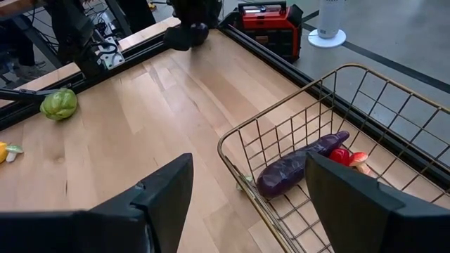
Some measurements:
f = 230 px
**left or right to line up w/ the red pepper?**
right

**Sideways adjustment for the long eggplant? A rough figure will do.**
right by 9 cm

**How far does the arm still need to advance before the fingertips are even with the red pepper? A rough figure will do.**
around 20 cm

**How far ahead along the tool axis is the long eggplant from the TCP? A rough figure will do.**
around 19 cm

